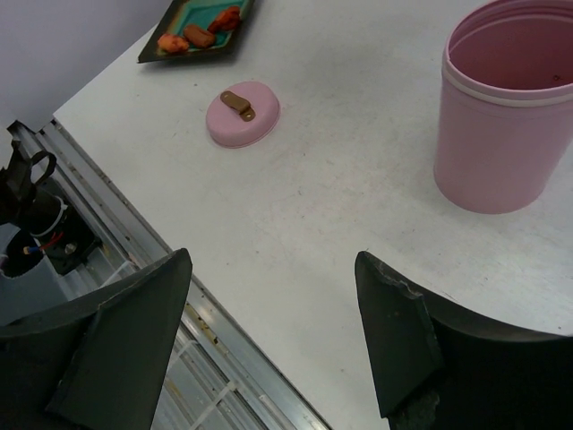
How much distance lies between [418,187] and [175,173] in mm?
328

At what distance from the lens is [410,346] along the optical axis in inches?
3.40

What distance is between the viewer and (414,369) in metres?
0.084

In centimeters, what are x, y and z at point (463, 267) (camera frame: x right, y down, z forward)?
(16.6, 4.4, 32.8)

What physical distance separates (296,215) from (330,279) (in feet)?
0.292

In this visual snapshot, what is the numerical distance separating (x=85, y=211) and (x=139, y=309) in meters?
0.506

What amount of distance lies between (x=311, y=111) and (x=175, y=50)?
0.309 m

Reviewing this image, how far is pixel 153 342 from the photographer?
110mm

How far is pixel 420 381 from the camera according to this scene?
8.0cm

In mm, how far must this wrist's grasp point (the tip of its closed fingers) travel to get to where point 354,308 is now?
216

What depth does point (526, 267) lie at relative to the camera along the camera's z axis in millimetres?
311

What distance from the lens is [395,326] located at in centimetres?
9.8

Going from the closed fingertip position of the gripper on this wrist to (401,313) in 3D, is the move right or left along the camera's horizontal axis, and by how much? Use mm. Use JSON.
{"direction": "right", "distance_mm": 37}

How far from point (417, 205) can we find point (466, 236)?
0.057 metres

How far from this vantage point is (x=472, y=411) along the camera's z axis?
0.063 metres

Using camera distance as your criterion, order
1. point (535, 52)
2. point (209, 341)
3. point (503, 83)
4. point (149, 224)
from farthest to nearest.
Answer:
point (149, 224) > point (209, 341) > point (503, 83) > point (535, 52)

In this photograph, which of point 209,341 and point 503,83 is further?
point 209,341

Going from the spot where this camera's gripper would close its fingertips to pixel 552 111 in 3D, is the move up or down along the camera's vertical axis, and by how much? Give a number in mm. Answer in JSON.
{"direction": "up", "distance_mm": 87}

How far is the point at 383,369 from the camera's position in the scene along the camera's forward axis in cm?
10.9

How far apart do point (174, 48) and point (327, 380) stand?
0.589m

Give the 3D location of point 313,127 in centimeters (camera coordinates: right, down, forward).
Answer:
(3.6, -12.2, 46.4)

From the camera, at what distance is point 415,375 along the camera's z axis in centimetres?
8.3

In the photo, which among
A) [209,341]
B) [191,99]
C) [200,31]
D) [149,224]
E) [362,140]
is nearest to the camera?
[209,341]

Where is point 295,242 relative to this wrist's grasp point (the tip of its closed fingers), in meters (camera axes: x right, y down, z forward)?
(0.016, 0.008, 0.244)

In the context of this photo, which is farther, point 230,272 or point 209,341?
point 230,272

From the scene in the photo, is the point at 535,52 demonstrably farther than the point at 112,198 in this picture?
No

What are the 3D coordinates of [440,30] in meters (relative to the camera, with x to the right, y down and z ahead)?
(0.212, -0.260, 0.477)
